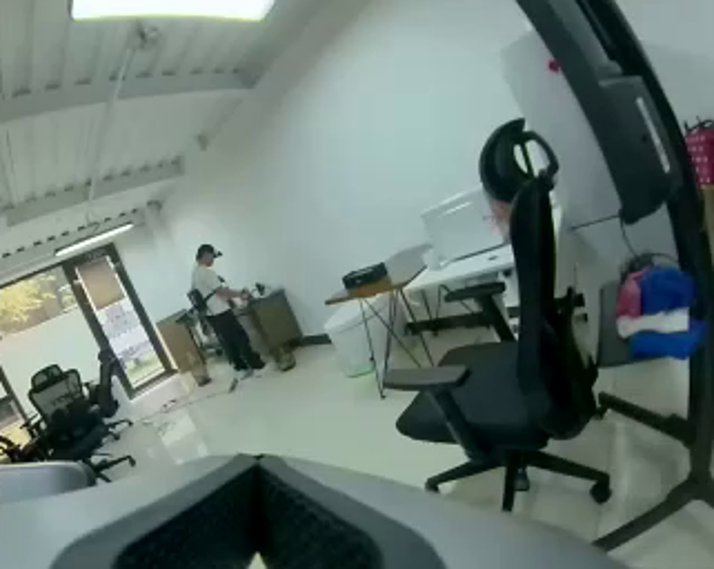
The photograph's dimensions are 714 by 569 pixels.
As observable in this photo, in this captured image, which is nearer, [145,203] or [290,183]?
[290,183]

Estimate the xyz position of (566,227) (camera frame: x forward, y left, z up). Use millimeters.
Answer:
(1469, -934, 249)

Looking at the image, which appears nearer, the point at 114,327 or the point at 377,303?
the point at 377,303

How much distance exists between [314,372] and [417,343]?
94.3 cm

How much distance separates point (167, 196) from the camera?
437.5 centimetres

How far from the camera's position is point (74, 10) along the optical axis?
88.4cm

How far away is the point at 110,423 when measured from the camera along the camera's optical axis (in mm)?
3093

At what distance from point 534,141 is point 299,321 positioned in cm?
325.2

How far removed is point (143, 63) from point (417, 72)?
6.374 ft

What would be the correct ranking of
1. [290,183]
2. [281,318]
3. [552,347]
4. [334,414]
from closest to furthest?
[552,347], [334,414], [290,183], [281,318]

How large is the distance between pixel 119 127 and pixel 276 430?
9.743 ft

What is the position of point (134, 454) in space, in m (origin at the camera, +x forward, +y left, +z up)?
(2.396, 1.947, -1.588)

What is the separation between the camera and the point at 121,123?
2.386 meters

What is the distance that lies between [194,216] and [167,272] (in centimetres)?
121.5

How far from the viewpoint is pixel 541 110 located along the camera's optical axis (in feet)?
4.408

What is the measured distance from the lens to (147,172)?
11.548 ft

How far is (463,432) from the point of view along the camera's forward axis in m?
0.882

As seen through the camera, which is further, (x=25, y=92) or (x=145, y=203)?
(x=145, y=203)

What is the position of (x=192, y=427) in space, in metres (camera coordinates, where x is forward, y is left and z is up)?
(2.653, 1.445, -1.331)

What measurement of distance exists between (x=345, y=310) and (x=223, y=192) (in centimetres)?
214.5

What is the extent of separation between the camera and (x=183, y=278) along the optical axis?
187.61 inches

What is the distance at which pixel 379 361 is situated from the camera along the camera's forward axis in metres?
2.621

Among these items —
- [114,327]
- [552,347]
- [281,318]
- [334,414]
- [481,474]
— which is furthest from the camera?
[114,327]
